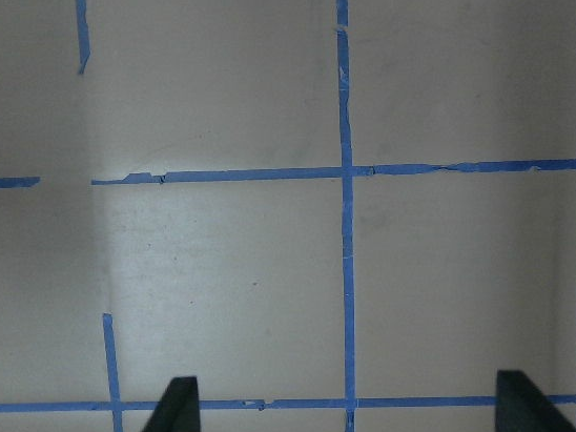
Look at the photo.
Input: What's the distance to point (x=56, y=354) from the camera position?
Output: About 52.2 cm
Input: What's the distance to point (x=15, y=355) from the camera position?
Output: About 52.6 cm
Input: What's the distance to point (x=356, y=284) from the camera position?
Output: About 48.7 cm
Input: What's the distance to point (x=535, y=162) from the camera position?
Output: About 45.5 cm
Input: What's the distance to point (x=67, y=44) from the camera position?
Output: About 47.0 cm
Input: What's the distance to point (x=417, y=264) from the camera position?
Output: About 47.9 cm
